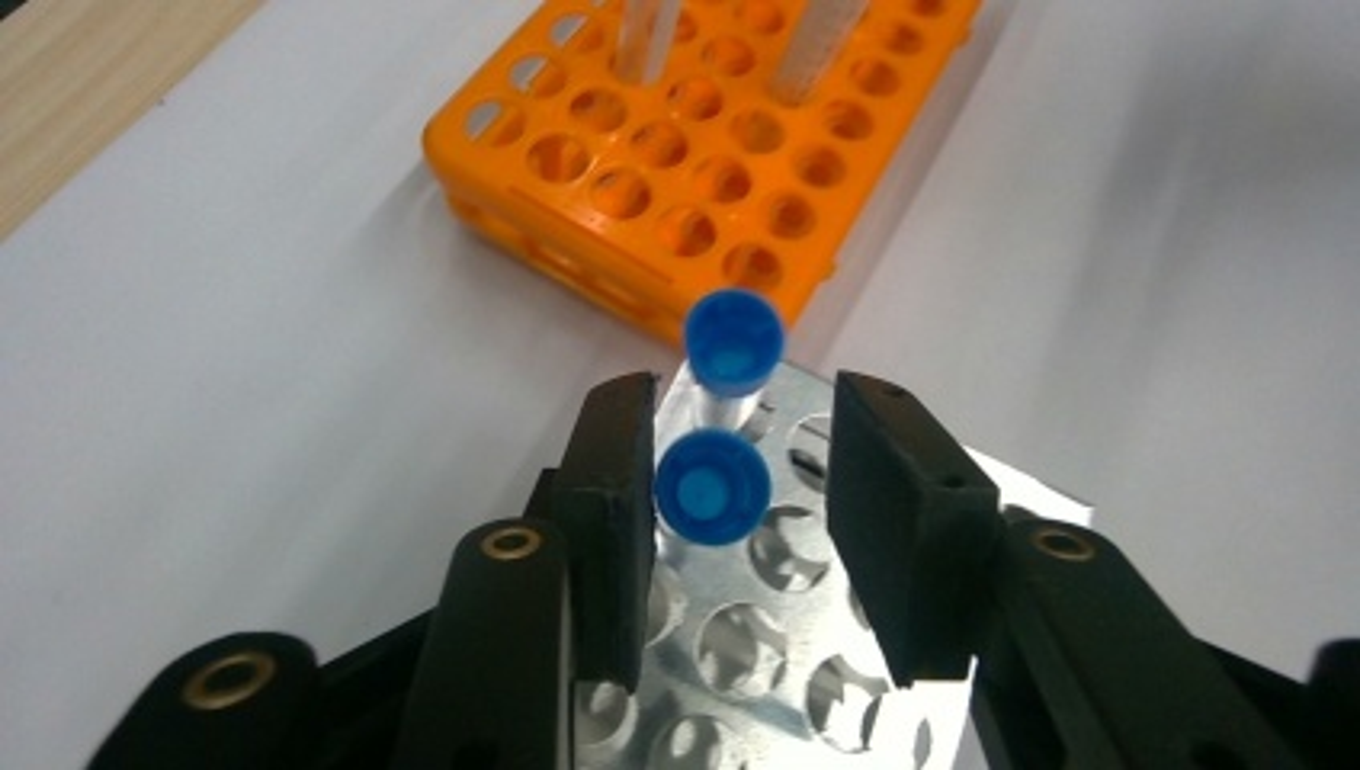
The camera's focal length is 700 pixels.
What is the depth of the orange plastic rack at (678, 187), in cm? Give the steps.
Real size ≈ 13.6 cm
Opposite edges: (434, 171), (880, 171)
Size in pixels = 880 - 434 = 446 px
Distance = focal length × real size / size in pixels = 700 × 13.6 / 446 = 21.3 cm
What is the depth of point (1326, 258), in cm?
29.1
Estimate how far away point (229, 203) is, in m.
0.24
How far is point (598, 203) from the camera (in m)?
0.20
